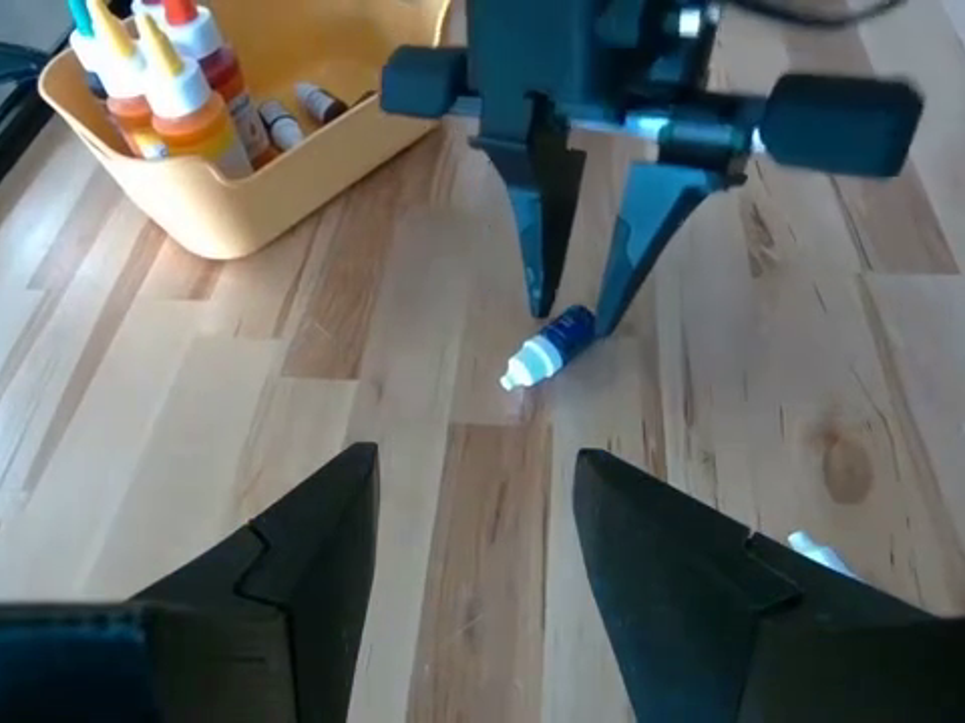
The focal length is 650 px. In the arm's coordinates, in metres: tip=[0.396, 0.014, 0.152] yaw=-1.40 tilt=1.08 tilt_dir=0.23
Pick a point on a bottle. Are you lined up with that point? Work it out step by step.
Bottle: pixel (191, 117)
Going straight down, the gripper lands at: (515, 704)
Offset right in the picture ~ -0.122 m
Offset up in the picture ~ 0.220 m
Picture right, in the arm's axes = (cos(yaw), sin(yaw)) = (cos(-1.40), sin(-1.40)) = (0.170, -0.985)
Picture up, in the arm's axes = (-sin(yaw), cos(yaw)) = (0.985, 0.170)
Move = offset right * picture right + offset up * picture up = -0.122 * (0.170, -0.985) + 0.220 * (0.985, 0.170) = (0.196, 0.158) m
Goal = tip + move = (0.396, 0.014) + (0.196, 0.158) = (0.592, 0.172) m
Length of the move = sqrt(0.196**2 + 0.158**2) = 0.252 m
Lined up (within 0.02 m)? 0.252 >= 0.02, so no
